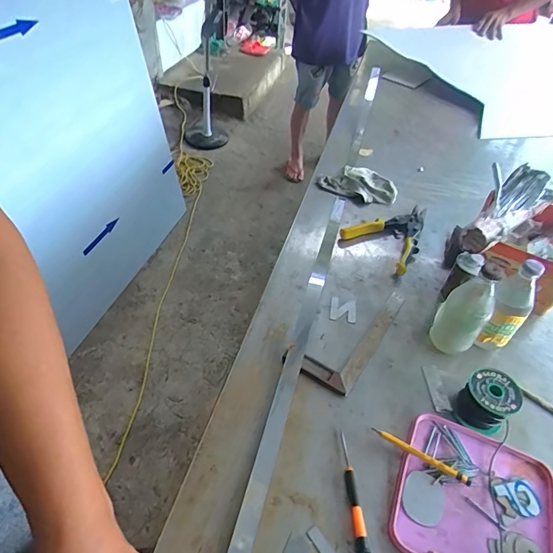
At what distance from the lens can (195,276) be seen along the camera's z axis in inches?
70.73

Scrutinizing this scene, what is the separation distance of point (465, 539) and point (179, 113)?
8.988 ft

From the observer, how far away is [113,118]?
75.56 inches

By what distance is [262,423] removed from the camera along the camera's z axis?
0.571 m

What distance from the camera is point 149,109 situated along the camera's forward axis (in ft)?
5.986

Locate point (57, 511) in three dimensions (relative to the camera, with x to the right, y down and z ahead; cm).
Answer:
(-14.5, 15.5, 27.1)

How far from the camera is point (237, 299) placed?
170.0cm

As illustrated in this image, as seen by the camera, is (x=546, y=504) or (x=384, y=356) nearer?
(x=546, y=504)

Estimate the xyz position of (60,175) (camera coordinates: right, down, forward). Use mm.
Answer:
(-1088, -508, 2069)

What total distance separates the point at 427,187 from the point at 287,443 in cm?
74.0

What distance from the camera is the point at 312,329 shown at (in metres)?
0.696

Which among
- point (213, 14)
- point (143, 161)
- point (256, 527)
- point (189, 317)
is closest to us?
point (256, 527)

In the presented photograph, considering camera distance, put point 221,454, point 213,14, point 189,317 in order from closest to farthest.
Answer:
point 221,454
point 189,317
point 213,14

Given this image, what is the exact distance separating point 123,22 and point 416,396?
182.9cm

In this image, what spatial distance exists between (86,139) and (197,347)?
3.972 ft

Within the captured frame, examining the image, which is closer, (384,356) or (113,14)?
(384,356)

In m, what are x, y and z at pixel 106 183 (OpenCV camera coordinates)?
(-0.850, -0.468, 2.053)

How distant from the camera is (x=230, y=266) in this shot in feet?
6.104

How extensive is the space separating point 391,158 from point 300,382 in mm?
780

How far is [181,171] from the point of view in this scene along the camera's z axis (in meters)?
2.324

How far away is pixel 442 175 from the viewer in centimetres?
105.1

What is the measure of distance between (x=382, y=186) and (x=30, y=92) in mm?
1838

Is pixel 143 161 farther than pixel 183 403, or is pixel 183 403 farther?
pixel 143 161
